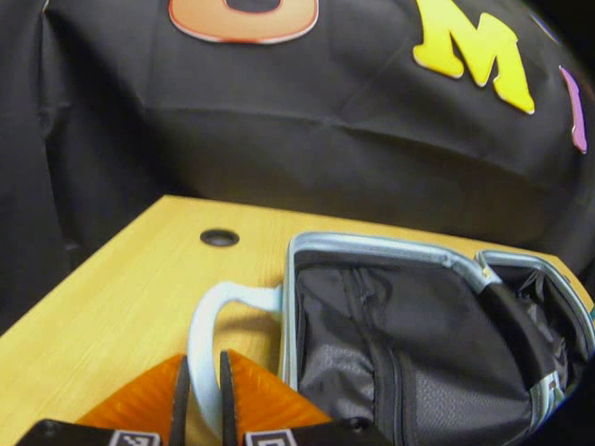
Input: how far away is the point at x=129, y=165 from the camera in this shot
Tell me briefly.
Output: Depth: 430 millimetres.
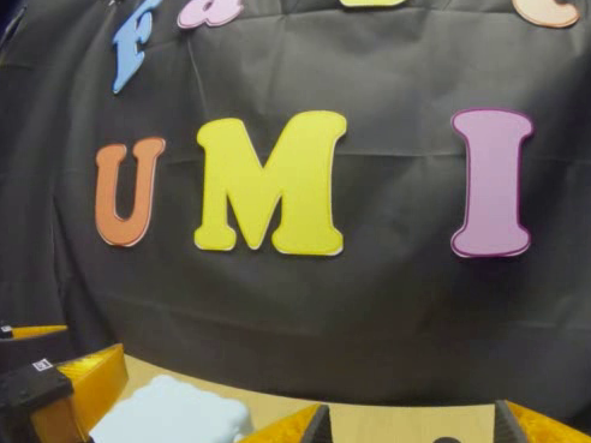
Input: how far away is the point at x=538, y=71 from the camera in this shot
Tell me briefly.
Output: Depth: 632 millimetres.
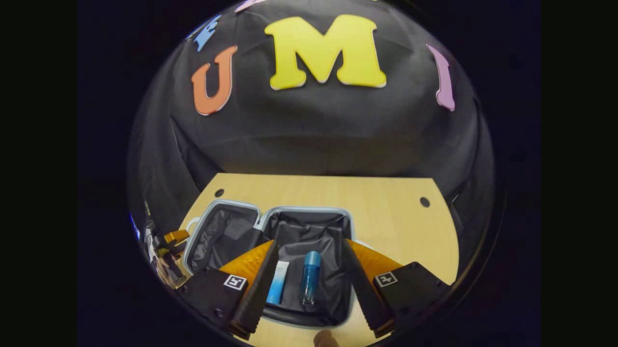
Input: how far away is the point at x=424, y=129 from the camera in this shot
Tell me briefly.
Output: Depth: 439 millimetres.
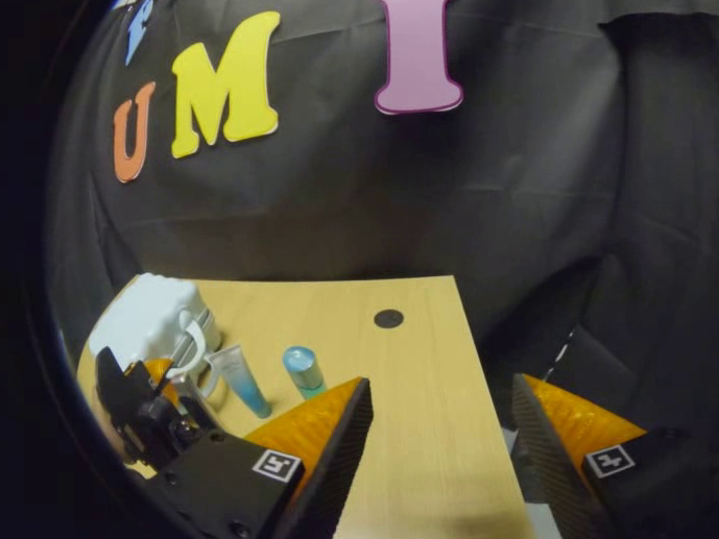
Input: how far away is the point at x=387, y=485 from the camera in this shot
Tell me briefly.
Output: Depth: 339 millimetres.
